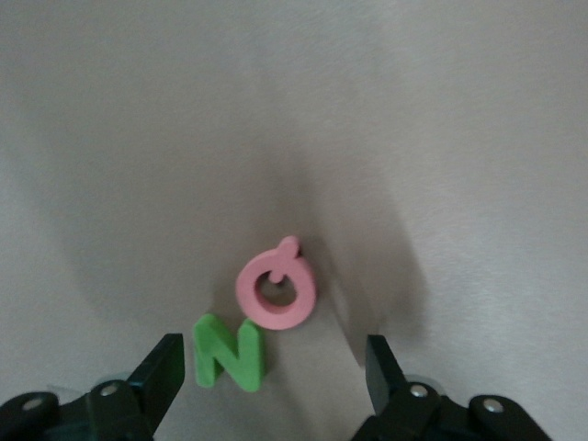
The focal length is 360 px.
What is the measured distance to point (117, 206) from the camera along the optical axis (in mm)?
156

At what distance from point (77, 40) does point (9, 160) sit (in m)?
0.063

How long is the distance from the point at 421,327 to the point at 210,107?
0.123 m

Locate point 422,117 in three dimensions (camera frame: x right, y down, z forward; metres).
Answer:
(0.046, -0.040, 0.131)

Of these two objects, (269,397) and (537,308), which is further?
(269,397)

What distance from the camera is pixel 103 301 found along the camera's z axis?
16.6 cm

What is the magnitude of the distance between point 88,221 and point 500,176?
0.564 feet

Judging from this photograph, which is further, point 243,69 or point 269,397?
point 269,397

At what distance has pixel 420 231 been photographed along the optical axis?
0.453 ft

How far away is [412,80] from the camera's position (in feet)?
0.423

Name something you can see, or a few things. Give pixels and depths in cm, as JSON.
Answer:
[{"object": "pink letter", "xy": [276, 289], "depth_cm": 15.1}, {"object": "green letter", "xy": [228, 350], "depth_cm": 15.3}]

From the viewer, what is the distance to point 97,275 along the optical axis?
0.537 ft

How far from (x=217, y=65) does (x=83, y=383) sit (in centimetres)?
16.5

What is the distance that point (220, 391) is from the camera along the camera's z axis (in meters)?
0.165

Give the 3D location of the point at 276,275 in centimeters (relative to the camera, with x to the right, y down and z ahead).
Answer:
(-0.8, 2.0, 14.2)

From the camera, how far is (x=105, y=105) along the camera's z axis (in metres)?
0.148

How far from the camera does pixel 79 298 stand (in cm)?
16.7

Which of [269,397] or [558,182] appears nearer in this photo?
[558,182]
